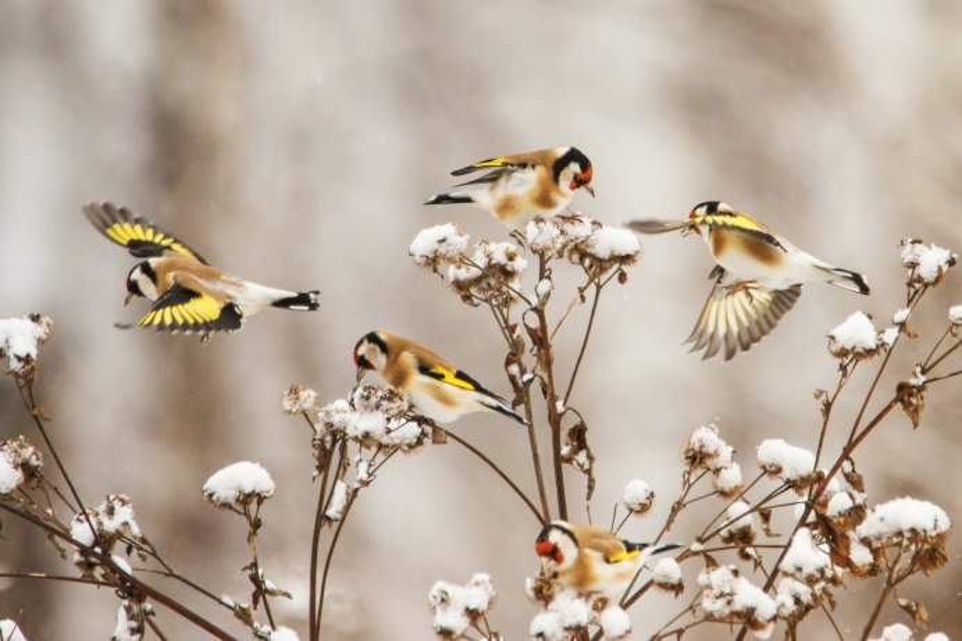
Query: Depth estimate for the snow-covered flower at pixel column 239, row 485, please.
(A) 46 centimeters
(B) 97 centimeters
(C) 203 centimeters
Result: (B)
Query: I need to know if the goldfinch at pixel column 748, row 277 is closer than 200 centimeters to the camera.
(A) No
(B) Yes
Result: (B)
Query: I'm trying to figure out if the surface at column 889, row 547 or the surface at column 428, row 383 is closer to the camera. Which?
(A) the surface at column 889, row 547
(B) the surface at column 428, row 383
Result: (A)
